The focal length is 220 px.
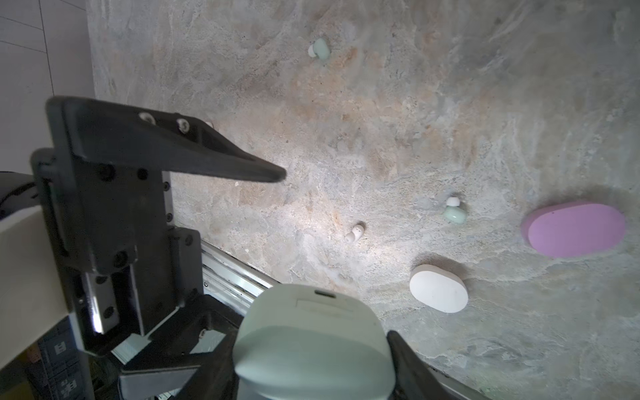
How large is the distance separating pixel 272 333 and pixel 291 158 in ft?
0.894

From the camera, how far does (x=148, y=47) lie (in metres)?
0.393

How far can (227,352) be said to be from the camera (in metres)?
0.082

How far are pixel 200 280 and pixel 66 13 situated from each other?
0.683 m

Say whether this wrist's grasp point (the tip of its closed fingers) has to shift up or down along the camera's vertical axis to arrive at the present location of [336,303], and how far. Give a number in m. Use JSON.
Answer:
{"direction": "up", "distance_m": 0.019}

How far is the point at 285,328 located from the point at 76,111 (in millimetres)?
102

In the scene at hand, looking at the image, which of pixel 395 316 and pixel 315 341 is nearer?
pixel 315 341

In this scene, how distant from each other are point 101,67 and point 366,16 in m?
0.538

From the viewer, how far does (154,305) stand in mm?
135

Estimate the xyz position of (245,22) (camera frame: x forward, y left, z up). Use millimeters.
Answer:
(305, 85, 248)

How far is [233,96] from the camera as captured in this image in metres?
0.340

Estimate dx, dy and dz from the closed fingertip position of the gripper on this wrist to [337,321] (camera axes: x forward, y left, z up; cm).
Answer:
(-1.6, -1.1, 1.6)

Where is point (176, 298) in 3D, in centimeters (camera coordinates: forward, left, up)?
(15.2, 8.9, -5.1)

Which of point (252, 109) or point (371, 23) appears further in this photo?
point (252, 109)

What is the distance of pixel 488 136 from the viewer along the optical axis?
0.729 feet

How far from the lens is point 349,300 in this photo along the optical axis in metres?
0.092

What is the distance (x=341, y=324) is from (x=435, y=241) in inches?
9.15

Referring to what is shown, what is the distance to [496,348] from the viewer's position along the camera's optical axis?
262mm

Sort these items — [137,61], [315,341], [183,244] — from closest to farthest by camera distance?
[315,341]
[183,244]
[137,61]

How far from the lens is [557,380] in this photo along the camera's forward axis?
0.243 metres

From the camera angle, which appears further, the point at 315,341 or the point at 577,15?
the point at 577,15

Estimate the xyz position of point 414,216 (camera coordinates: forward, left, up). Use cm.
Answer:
(26.8, -12.7, -0.1)

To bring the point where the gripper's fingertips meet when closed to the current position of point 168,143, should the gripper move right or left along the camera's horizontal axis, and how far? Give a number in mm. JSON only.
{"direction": "left", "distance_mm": 53}

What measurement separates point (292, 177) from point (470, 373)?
1.094ft

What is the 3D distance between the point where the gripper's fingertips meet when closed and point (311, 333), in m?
0.024

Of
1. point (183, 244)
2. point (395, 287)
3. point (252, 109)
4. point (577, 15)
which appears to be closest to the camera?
point (183, 244)

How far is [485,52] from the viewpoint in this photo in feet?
0.687
